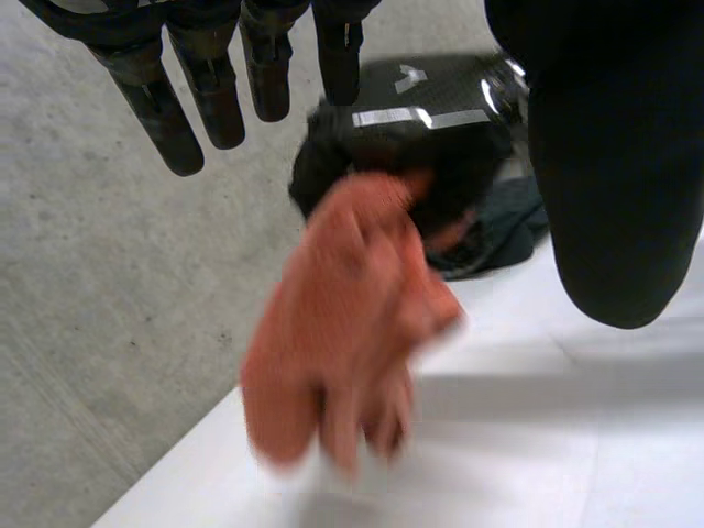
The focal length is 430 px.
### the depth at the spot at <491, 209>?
22.2 inches.

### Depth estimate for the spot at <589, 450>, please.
11.0 inches.

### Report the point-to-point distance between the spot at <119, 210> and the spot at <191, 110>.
8.5 inches.

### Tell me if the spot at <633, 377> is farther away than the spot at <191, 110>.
No.

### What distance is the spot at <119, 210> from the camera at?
24.2 inches.

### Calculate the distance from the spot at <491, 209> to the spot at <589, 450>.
13.7 inches.

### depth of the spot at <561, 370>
14.0 inches.

